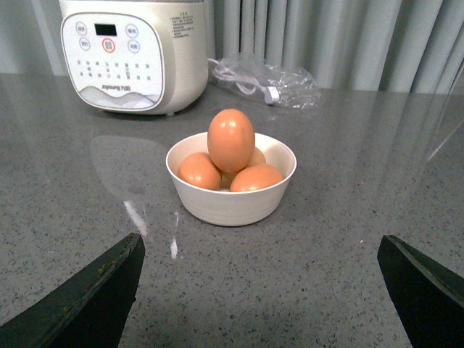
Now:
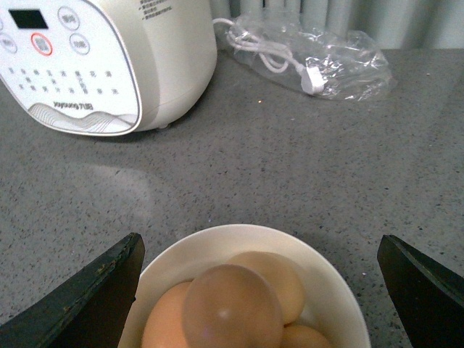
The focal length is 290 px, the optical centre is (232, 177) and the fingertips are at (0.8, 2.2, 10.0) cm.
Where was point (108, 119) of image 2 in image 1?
[138, 98]
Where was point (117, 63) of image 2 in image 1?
[154, 59]
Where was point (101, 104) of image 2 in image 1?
[137, 87]
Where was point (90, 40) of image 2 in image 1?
[141, 44]
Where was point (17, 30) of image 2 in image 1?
[95, 35]
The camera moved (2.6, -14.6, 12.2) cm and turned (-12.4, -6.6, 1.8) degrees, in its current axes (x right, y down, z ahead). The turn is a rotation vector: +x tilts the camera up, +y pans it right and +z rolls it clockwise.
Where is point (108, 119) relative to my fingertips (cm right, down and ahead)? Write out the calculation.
Match in image 1: (138, 98)
Lens distortion: small
Corrected for the turn = (138, 98) rotated by (12.4, 6.6, -1.8) degrees = (164, 32)
Parallax in y = 32 - 119 = -87 px
Pixels from centre = 32 - 177 = -145 px
Depth = (focal length * move down - pixels from centre * move ahead) / parallax = (290 * (-14.6) - (-145) * 12.2) / (-87) = (-4234 - (-1769)) / (-87) = -2465 / (-87) = 28.3 cm
Right of the camera = (x - centre x) * depth / focal length = (108 - 232) * 28.3 / 290 = -12.1 cm
Down from the camera = (y - centre y) * depth / focal length = (119 - 177) * 28.3 / 290 = -5.7 cm
From the fingertips = (right, down, depth) - fingertips = (-12.1, -5.7, 28.3) - (0.8, 2.2, 10.0) = (-12.9, -7.9, 18.3) cm
Between the fingers? no
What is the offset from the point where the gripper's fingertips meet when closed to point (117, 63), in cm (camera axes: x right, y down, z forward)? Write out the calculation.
Match in image 1: (154, 59)
Lens distortion: small
Corrected for the turn = (154, 59) rotated by (12.4, 6.6, -1.8) degrees = (177, -16)
Parallax in y = -16 - 63 = -79 px
Pixels from centre = -16 - 177 = -193 px
Depth = (focal length * move down - pixels from centre * move ahead) / parallax = (290 * (-14.6) - (-193) * 12.2) / (-79) = (-4234 - (-2354.6)) / (-79) = -1879.4 / (-79) = 23.8 cm
Right of the camera ≈ -9.6 cm
Down from the camera ≈ -9.5 cm
From the fingertips = (right, down, depth) - fingertips = (-9.6, -9.5, 23.8) - (0.8, 2.2, 10.0) = (-10.4, -11.7, 13.8) cm
Between the fingers? no
